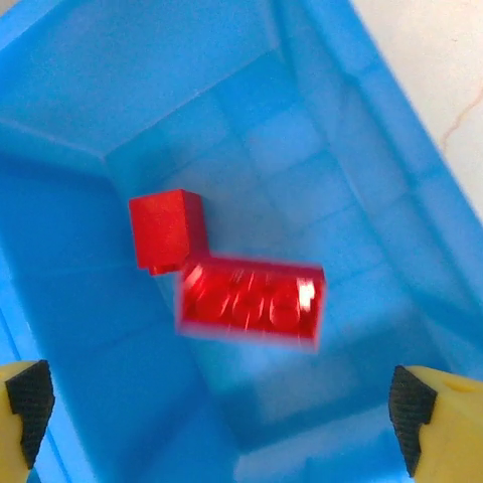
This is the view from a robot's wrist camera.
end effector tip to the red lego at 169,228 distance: 12.3 centimetres
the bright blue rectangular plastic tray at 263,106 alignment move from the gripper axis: right 2.4 centimetres, up 4.0 centimetres
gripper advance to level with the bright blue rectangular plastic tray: 16.5 centimetres
